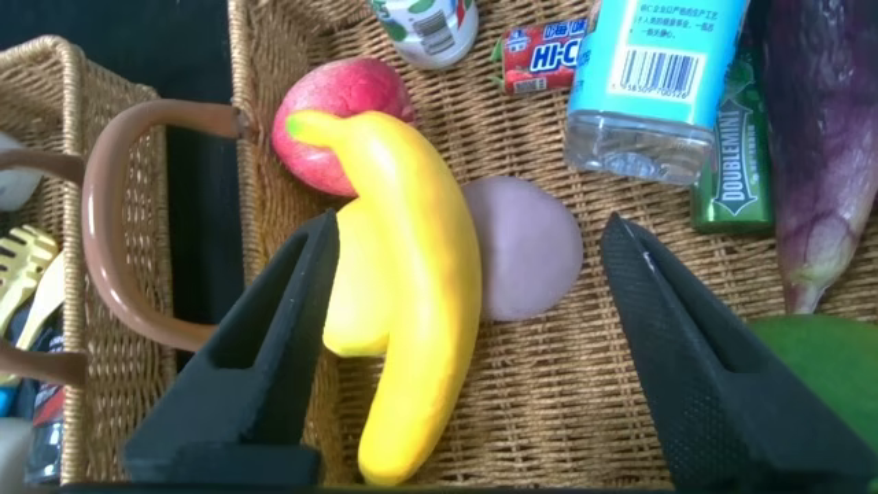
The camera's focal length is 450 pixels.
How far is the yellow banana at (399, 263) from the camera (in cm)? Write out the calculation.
True span ≈ 14.3 cm
Opposite edges: (367, 112), (437, 443)
Apparent span = √((437 − 367)² + (443 − 112)²) = 338 px
Depth = focal length × true span ÷ apparent span = 450 × 14.3 ÷ 338 = 19.0 cm
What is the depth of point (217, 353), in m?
0.081
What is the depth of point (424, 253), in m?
0.170
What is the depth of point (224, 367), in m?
0.081
